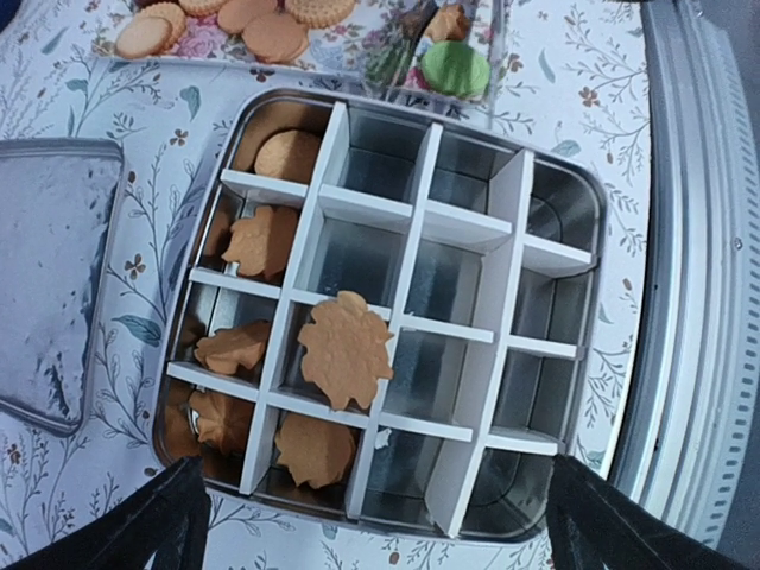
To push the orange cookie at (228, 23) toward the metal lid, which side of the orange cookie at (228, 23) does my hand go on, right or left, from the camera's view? Right
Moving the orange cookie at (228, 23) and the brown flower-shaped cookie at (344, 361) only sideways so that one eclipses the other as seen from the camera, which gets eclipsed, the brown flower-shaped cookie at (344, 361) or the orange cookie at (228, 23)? The orange cookie
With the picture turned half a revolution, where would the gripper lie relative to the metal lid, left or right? Left
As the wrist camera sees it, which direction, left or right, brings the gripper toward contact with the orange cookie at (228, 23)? Left
